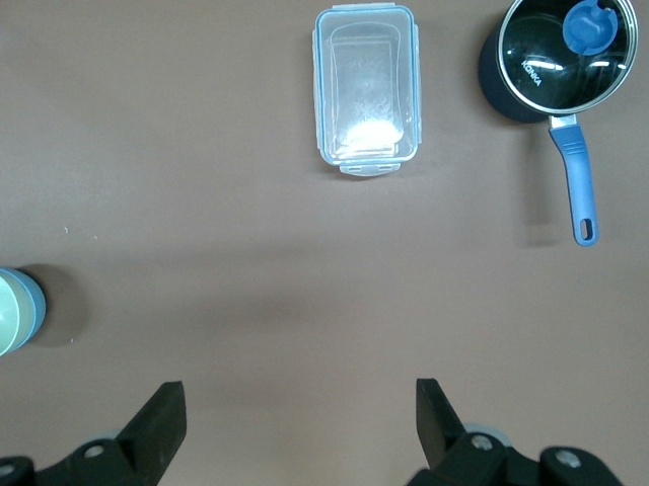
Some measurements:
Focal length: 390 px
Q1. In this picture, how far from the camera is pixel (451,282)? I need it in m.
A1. Around 0.621 m.

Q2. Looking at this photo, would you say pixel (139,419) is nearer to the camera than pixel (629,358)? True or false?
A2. True.

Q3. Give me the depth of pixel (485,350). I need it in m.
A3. Roughly 0.632 m.

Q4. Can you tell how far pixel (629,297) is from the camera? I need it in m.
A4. Somewhere near 0.616 m.

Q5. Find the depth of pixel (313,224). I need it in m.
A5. About 0.616 m.

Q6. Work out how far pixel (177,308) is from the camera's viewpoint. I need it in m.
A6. It's 0.637 m away.

